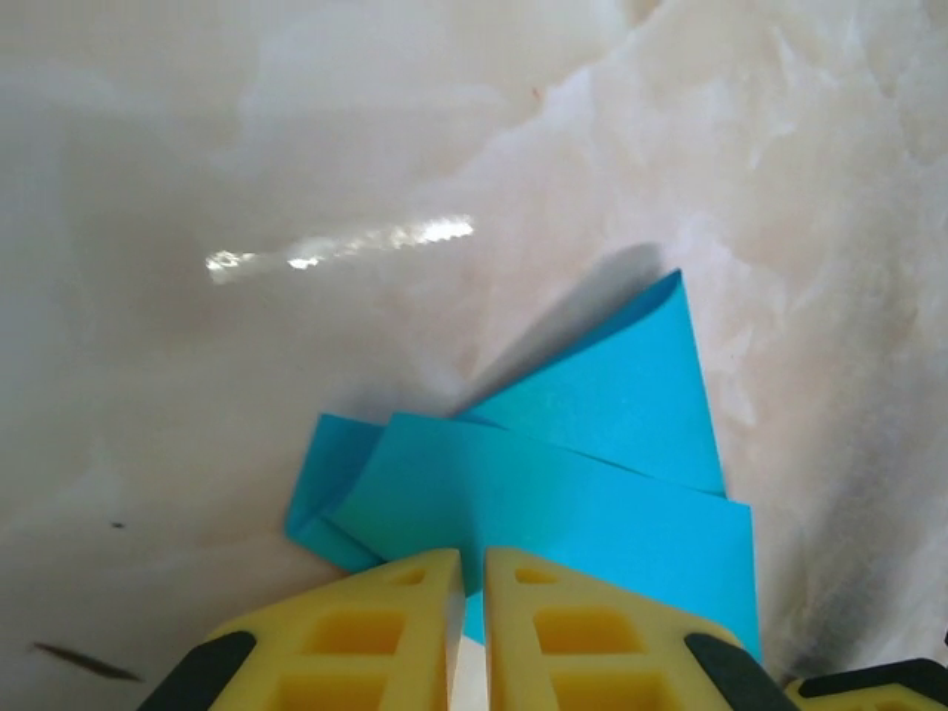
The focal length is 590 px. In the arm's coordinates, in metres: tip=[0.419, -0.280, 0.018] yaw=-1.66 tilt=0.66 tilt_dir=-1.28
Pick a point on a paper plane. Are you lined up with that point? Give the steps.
Paper plane: pixel (593, 489)
Spot straight below the gripper: (469, 573)
Gap right in the picture: about 0.024 m
Gap up in the picture: about 0.009 m
Picture right, in the arm's axes = (cos(yaw), sin(yaw)) = (cos(-1.66), sin(-1.66)) = (-0.089, -0.996)
Picture up, in the arm's axes = (-sin(yaw), cos(yaw)) = (0.996, -0.089)
Move = gap right * picture right + gap up * picture up = 0.024 * (-0.089, -0.996) + 0.009 * (0.996, -0.089) = (0.007, -0.025) m
Target = tip + move = (0.419, -0.280) + (0.007, -0.025) = (0.426, -0.305) m
Length of the move = sqrt(0.007^2 + (-0.025)^2) = 0.026 m
Lined up (within 0.02 m)? 0.026 >= 0.02, so no
